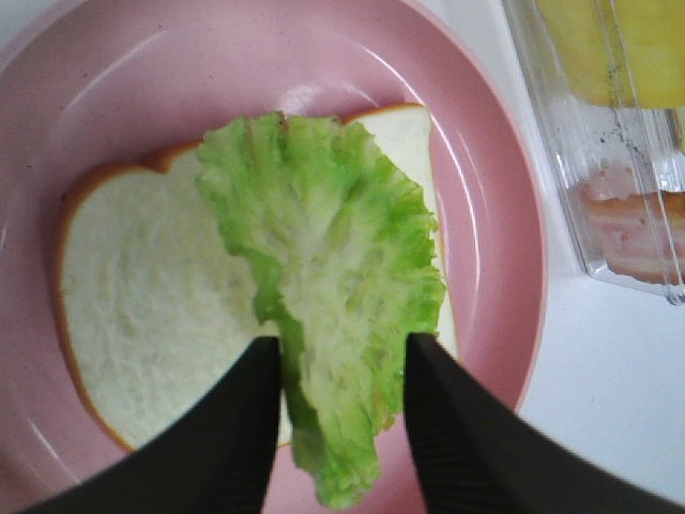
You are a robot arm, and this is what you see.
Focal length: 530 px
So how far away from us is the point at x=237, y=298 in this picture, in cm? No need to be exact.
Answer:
16 cm
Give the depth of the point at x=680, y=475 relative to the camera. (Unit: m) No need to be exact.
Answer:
0.34 m
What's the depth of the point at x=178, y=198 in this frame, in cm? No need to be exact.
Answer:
15 cm
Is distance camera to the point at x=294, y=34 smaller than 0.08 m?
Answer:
no
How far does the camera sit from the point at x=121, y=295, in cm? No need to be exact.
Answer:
14 cm
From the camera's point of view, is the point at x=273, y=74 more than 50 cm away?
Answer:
no
